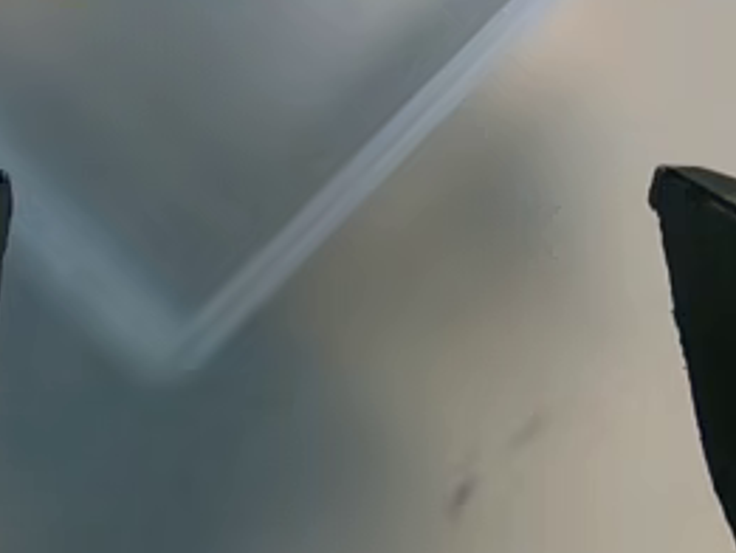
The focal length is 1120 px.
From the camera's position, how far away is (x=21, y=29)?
0.196 m

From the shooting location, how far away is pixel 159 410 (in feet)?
0.595

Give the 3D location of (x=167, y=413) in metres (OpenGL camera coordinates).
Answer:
(-0.033, -0.022, -0.181)

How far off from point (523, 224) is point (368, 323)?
0.031 meters

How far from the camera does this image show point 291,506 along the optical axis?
0.585ft

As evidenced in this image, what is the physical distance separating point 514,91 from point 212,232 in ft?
0.190

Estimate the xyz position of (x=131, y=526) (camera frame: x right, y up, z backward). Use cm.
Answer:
(-3.8, -3.9, -17.7)

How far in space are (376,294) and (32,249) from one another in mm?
59

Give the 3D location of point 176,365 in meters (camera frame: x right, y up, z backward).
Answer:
(-0.032, -0.014, -0.183)

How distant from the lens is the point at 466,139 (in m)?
0.193

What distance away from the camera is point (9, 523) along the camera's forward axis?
0.177 metres

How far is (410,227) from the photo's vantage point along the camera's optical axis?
189 millimetres

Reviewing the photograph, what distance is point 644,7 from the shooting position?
0.654 ft

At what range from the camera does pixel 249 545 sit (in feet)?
0.580

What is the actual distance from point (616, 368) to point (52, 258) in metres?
0.094

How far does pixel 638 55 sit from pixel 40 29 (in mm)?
107

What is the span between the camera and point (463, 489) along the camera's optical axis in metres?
0.179
